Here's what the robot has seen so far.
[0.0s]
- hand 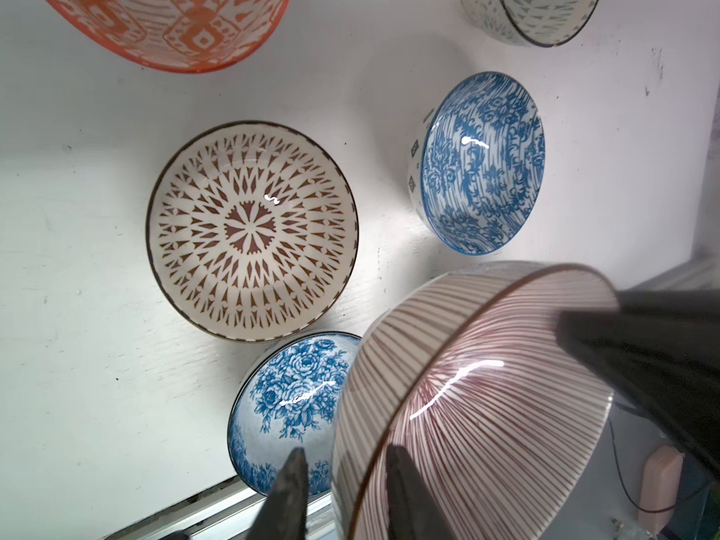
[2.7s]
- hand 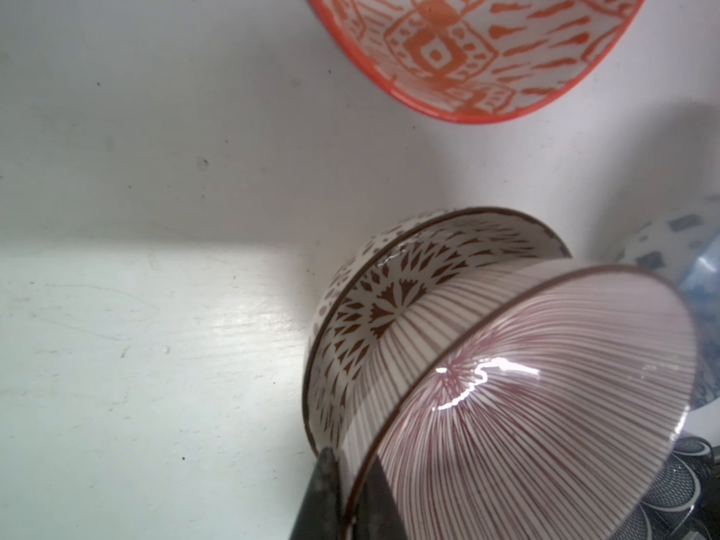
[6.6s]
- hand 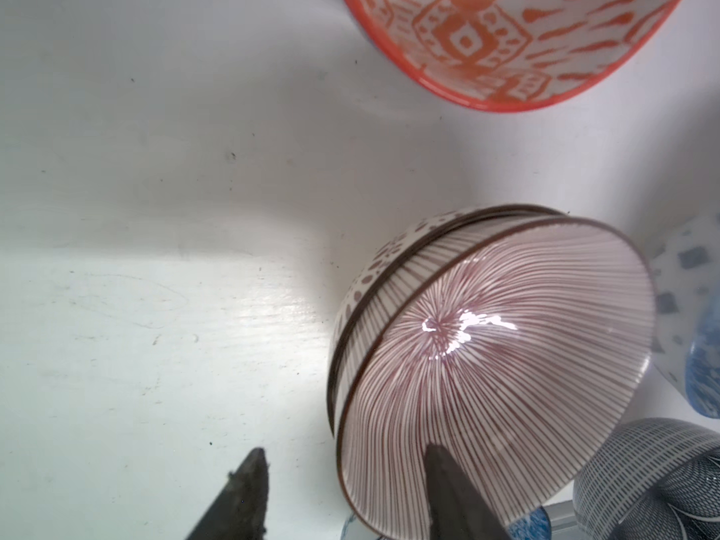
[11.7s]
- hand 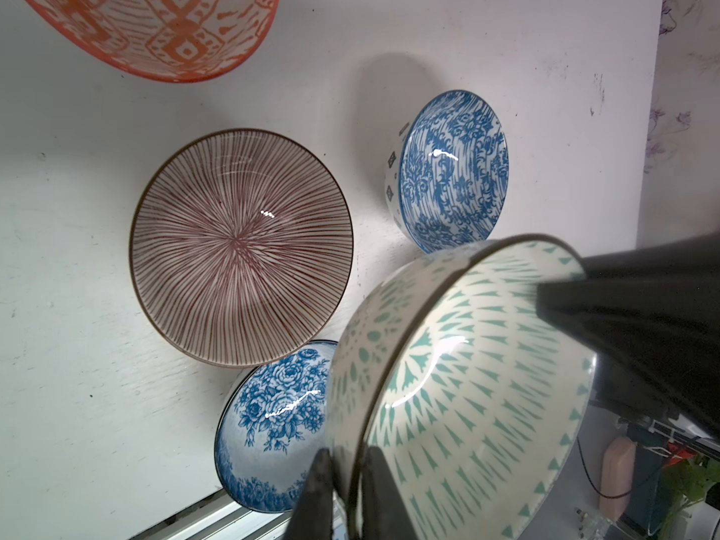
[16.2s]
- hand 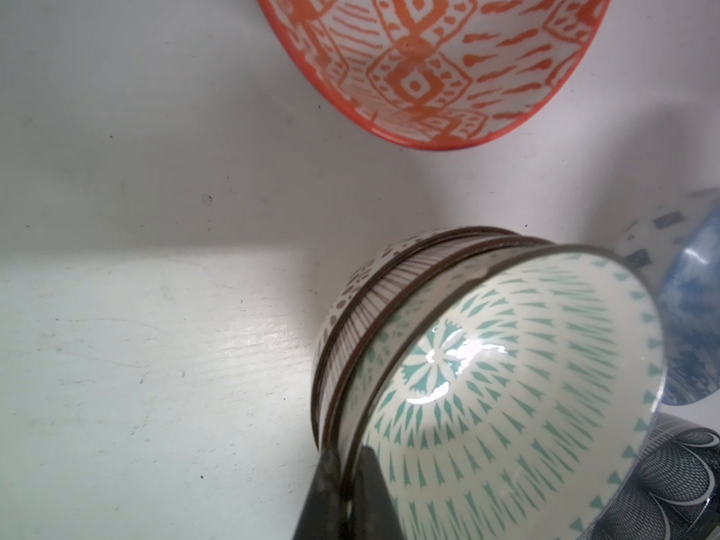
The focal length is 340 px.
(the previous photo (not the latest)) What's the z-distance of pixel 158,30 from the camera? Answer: 0.183 meters, roughly.
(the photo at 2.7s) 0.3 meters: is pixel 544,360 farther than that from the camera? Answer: nope
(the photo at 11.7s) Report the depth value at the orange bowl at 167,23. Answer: 0.185 meters, roughly.
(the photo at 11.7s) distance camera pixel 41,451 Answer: I'd estimate 0.197 meters.
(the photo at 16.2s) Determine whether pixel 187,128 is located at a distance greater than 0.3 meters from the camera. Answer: nope
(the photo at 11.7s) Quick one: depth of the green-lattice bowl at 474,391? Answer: 0.159 meters from the camera.
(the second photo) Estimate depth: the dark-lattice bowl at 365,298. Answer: It's 0.100 meters away.
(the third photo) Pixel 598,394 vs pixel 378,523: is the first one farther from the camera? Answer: yep
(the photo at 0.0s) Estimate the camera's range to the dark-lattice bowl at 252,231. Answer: It's about 0.221 meters away.
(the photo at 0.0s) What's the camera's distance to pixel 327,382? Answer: About 0.277 meters.
